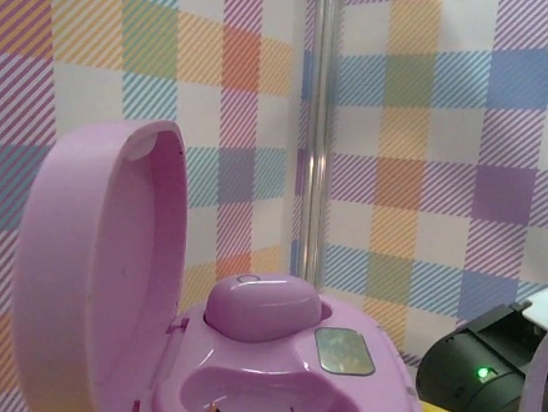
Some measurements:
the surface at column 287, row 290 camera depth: 8.3 centimeters
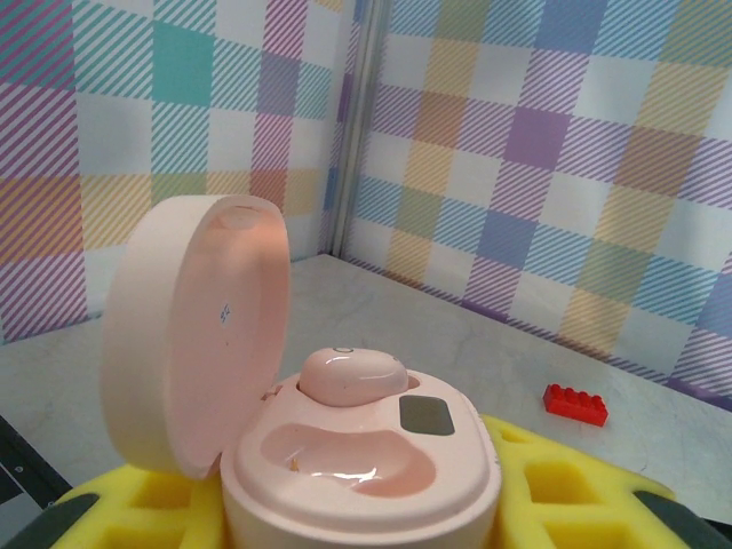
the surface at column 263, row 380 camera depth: 8.9 centimeters
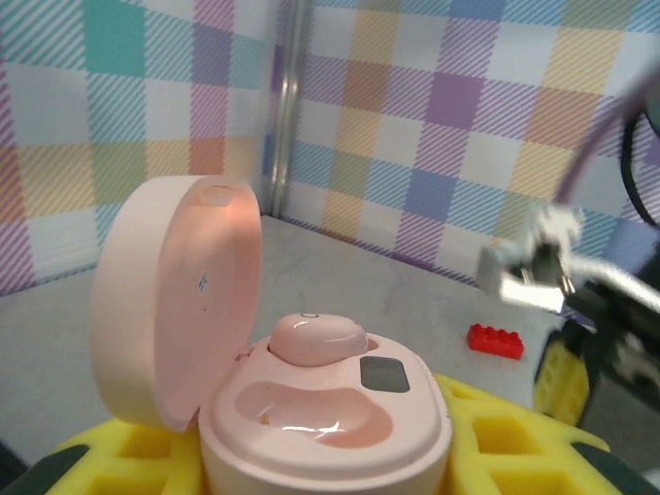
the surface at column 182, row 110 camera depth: 64.8 centimeters
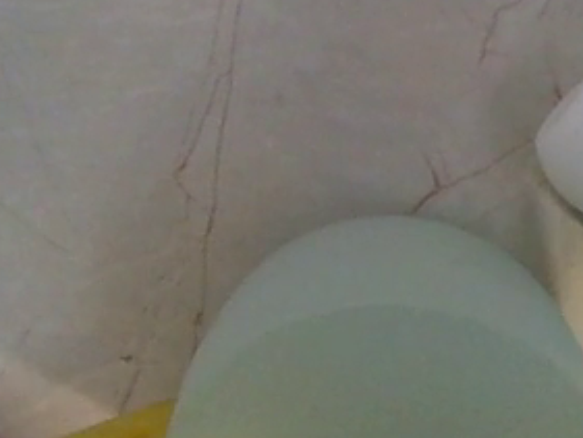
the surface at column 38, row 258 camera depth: 9.3 centimeters
